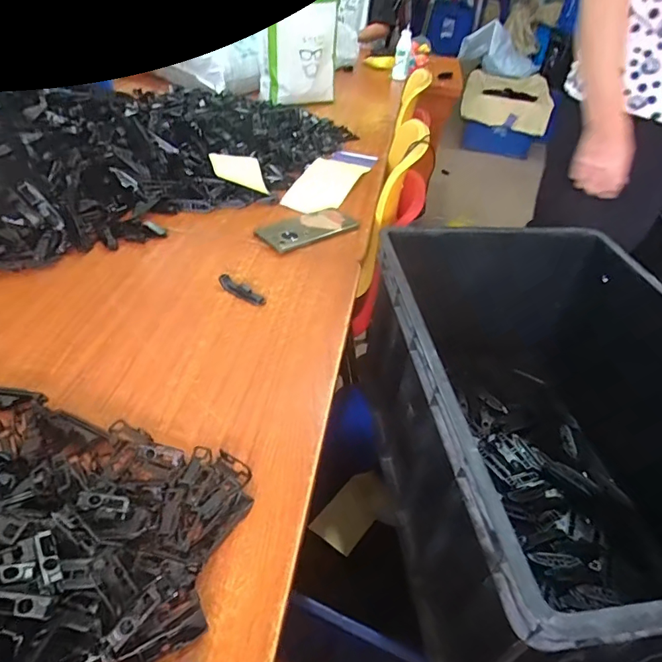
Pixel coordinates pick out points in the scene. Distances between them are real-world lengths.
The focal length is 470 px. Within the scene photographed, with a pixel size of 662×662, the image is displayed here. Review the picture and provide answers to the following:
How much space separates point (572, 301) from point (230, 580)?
0.772 m

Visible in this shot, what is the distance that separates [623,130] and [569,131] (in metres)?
0.113

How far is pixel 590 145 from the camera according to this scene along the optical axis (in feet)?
2.768

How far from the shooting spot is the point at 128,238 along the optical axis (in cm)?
71.4

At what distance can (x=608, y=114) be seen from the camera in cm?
81.0

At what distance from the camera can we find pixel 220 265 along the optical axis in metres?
0.681

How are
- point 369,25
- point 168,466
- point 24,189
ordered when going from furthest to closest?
point 369,25, point 24,189, point 168,466

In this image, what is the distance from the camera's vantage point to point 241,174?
33.52 inches

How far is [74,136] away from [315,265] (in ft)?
1.537

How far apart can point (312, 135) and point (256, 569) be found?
0.914m

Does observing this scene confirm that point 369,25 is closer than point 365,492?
No

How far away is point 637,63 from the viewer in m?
0.836

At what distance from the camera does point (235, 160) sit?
0.868 meters

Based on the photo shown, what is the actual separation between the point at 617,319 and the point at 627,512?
320 millimetres

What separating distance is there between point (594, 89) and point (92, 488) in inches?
38.84

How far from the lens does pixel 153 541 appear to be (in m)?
0.368

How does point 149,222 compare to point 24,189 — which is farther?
point 149,222

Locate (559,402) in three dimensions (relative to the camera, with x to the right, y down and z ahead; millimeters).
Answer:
(444, 139, 906)

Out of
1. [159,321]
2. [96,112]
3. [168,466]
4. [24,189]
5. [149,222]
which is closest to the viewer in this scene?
[168,466]

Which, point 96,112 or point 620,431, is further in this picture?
point 620,431

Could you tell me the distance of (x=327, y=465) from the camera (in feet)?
3.318

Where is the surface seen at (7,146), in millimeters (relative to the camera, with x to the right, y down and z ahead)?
(-485, -277, 699)

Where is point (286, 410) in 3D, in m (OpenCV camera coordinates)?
(-0.047, 0.084, 0.494)
